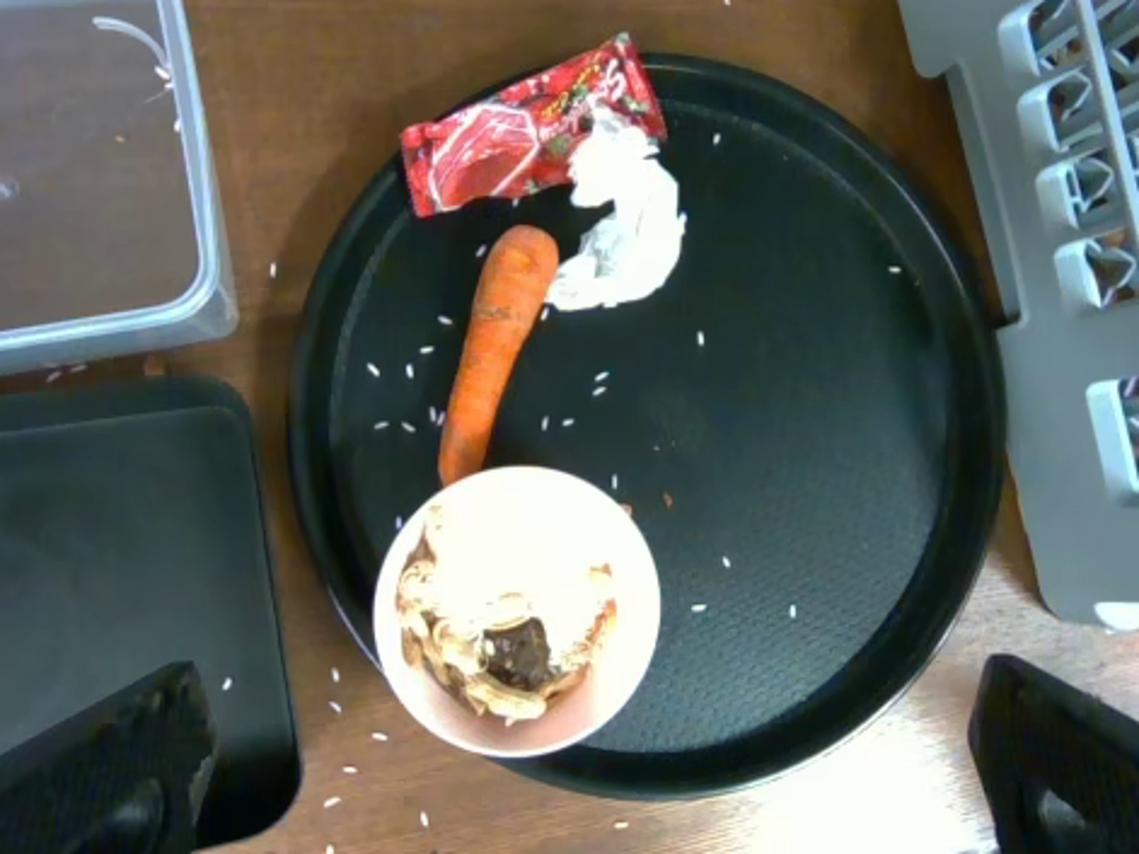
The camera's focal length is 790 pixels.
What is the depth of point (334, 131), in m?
0.380
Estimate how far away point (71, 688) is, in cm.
33.4
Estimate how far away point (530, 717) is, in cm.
35.1
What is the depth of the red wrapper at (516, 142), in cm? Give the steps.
Physical size ~ 12.9 cm
Edges: (409, 189), (649, 85)
Size in the image = sqrt((649 - 409)**2 + (189 - 85)**2) = 262 px
Depth = focal length * physical size / size in the image = 790 * 12.9 / 262 = 38.9 cm
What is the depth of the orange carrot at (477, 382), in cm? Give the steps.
Physical size ~ 12.4 cm
Edges: (441, 481), (534, 229)
Size in the image = sqrt((534 - 441)**2 + (481 - 229)**2) = 269 px
Depth = focal length * physical size / size in the image = 790 * 12.4 / 269 = 36.4 cm
